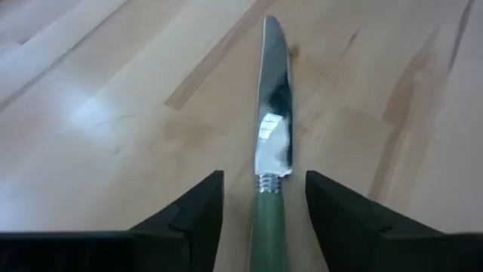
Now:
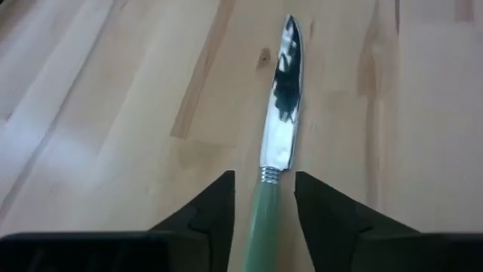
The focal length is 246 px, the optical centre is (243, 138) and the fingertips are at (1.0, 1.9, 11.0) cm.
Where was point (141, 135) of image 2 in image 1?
[135, 96]
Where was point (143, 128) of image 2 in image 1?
[140, 90]
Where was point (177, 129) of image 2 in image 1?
[173, 100]
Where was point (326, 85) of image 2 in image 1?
[348, 98]
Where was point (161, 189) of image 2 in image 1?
[137, 154]
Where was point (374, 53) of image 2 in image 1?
[416, 80]
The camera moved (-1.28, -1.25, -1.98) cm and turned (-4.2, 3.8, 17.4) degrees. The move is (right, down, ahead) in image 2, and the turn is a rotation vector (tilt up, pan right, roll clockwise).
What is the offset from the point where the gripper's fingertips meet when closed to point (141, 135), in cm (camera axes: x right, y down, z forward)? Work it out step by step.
Match in image 1: (135, 96)
Lens distortion: small
With the camera's turn undone = (135, 96) rotated by (4.2, -3.8, -17.4) degrees = (103, 114)
Shift in x = 103 - 141 = -38 px
Pixels from centre = 103 - 243 = -140 px
Depth = (focal length * move right - pixels from centre * move ahead) / shift = (246 * (-1.28) - (-140) * (-1.98)) / (-38) = (-314.88 - 277.2) / (-38) = -592.08 / (-38) = 15.6 cm
Right of the camera = (x - centre x) * depth / focal length = (141 - 243) * 15.6 / 246 = -6.5 cm
Down from the camera = (y - centre y) * depth / focal length = (135 - 138) * 15.6 / 246 = -0.2 cm
From the fingertips = (right, down, depth) - fingertips = (-6.5, -0.2, 15.6) - (1.0, 1.9, 11.0) = (-7.5, -2.1, 4.6) cm
Between the fingers? no
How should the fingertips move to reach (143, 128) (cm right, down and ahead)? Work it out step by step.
Match in image 1: (140, 90)
Lens distortion: small
With the camera's turn undone = (140, 90) rotated by (4.2, -3.8, -17.4) degrees = (106, 107)
Shift in x = 106 - 143 = -37 px
Pixels from centre = 106 - 243 = -137 px
Depth = (focal length * move right - pixels from centre * move ahead) / shift = (246 * (-1.28) - (-137) * (-1.98)) / (-37) = (-314.88 - 271.26) / (-37) = -586.14 / (-37) = 15.8 cm
Right of the camera = (x - centre x) * depth / focal length = (143 - 243) * 15.8 / 246 = -6.4 cm
Down from the camera = (y - centre y) * depth / focal length = (128 - 138) * 15.8 / 246 = -0.6 cm
From the fingertips = (right, down, depth) - fingertips = (-6.4, -0.6, 15.8) - (1.0, 1.9, 11.0) = (-7.4, -2.5, 4.8) cm
Between the fingers? no
